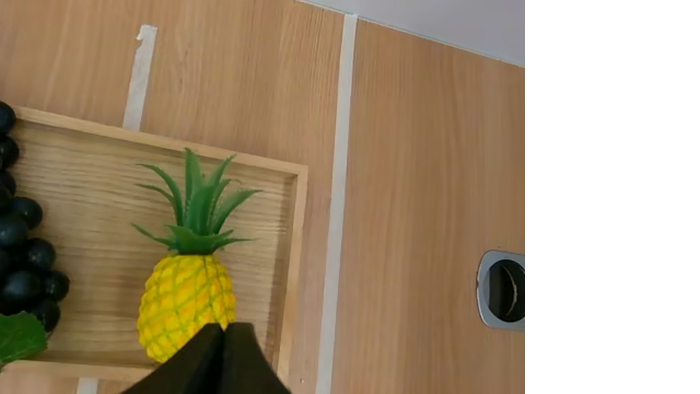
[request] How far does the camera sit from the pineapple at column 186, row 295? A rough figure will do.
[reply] 233 millimetres
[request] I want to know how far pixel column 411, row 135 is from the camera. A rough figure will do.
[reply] 370 millimetres
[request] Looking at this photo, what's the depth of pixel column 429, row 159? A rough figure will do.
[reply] 370 millimetres
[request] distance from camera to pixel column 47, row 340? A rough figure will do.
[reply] 242 millimetres
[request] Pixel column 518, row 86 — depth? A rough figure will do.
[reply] 411 millimetres
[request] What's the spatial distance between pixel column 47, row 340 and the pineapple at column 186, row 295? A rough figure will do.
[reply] 87 millimetres
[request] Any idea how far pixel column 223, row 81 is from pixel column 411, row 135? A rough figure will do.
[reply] 168 millimetres
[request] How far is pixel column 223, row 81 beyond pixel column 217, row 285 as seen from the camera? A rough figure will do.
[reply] 92 millimetres
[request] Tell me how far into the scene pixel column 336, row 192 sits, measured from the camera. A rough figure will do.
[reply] 342 millimetres
